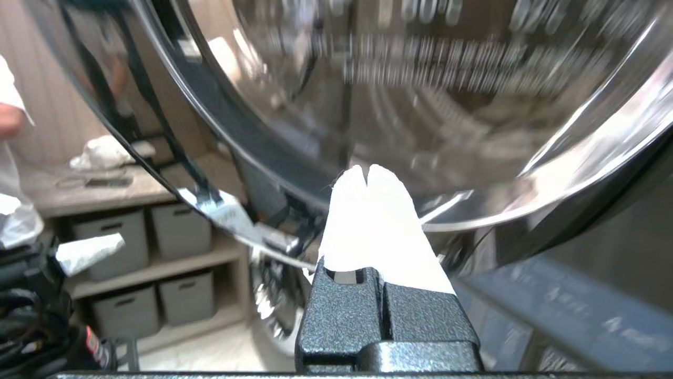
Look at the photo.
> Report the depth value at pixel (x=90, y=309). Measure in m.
About 1.60 m from the camera.
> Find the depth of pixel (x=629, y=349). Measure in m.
Around 0.36 m.
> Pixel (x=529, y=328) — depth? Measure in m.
It's 0.45 m away.
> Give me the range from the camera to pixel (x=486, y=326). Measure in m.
Its depth is about 0.50 m.
